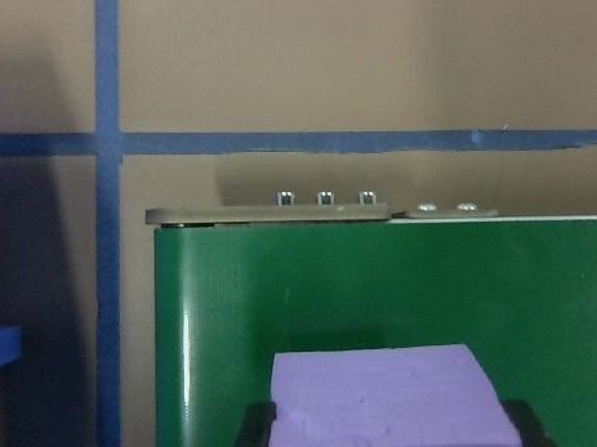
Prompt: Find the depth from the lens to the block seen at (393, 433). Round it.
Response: 0.14 metres

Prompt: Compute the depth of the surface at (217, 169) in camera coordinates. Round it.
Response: 0.27 metres

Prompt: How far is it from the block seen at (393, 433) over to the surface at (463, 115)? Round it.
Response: 0.17 metres

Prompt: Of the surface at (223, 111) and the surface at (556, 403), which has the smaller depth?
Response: the surface at (556, 403)

